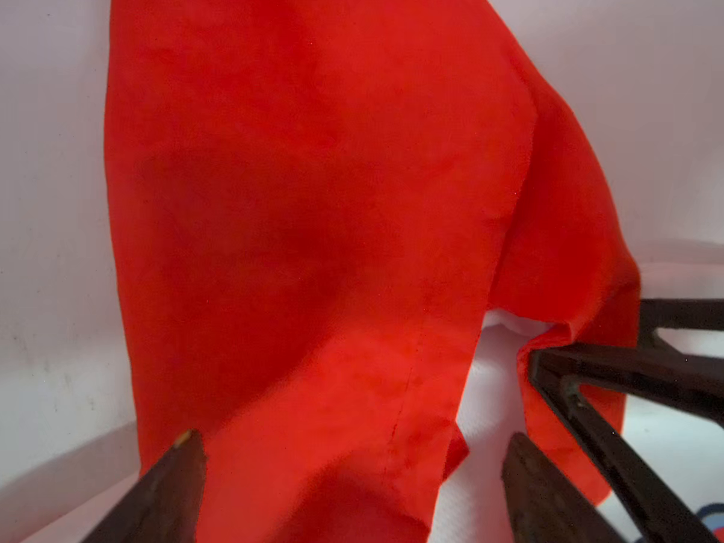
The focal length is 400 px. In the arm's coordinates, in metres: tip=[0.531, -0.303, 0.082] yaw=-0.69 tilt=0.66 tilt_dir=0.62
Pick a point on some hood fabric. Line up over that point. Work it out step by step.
Hood fabric: at (299, 185)
Spot straight below the gripper: (316, 399)
Error right in the picture ≈ -0.008 m
Error up in the picture ≈ 0.075 m
Picture right, in the arm's axes = (cos(yaw), sin(yaw)) = (cos(-0.69), sin(-0.69)) = (0.771, -0.637)
Picture up, in the arm's axes = (-sin(yaw), cos(yaw)) = (0.637, 0.771)
Move = error right * picture right + error up * picture up = -0.008 * (0.771, -0.637) + 0.075 * (0.637, 0.771) = (0.042, 0.063) m
Target = tip + move = (0.531, -0.303) + (0.042, 0.063) = (0.573, -0.240) m
Distance to move = sqrt(0.042^2 + 0.063^2) = 0.076 m
Lined up already (within 0.02 m)? 0.076 >= 0.02, so no
